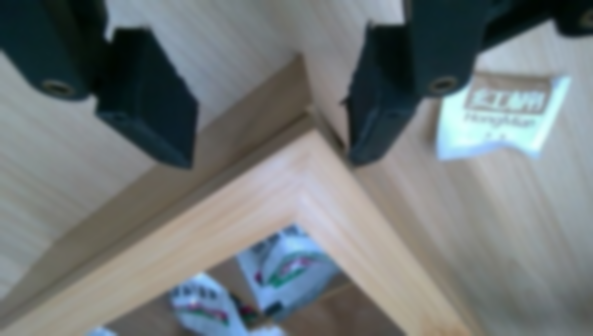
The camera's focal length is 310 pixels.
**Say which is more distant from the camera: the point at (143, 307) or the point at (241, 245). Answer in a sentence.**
Of the point at (143, 307) and the point at (241, 245), the more distant from the viewpoint is the point at (143, 307).

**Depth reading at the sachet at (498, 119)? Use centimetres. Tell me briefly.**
The sachet at (498, 119) is at a depth of 17.0 cm.

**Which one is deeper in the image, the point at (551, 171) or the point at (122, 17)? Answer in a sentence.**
Of the point at (122, 17) and the point at (551, 171), the one sitting further away is the point at (551, 171).

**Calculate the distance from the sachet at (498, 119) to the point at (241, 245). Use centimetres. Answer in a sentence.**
The direct distance between the sachet at (498, 119) and the point at (241, 245) works out to 15.7 cm.

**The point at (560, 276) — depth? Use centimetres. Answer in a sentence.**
The camera is separated from the point at (560, 276) by 26.1 cm.

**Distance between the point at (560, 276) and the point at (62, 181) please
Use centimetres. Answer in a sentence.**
As the crow flies, the point at (560, 276) to the point at (62, 181) is 39.4 cm.

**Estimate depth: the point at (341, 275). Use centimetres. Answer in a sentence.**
The image puts the point at (341, 275) at a depth of 14.1 cm.

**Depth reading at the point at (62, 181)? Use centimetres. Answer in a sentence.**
The image puts the point at (62, 181) at a depth of 19.5 cm.

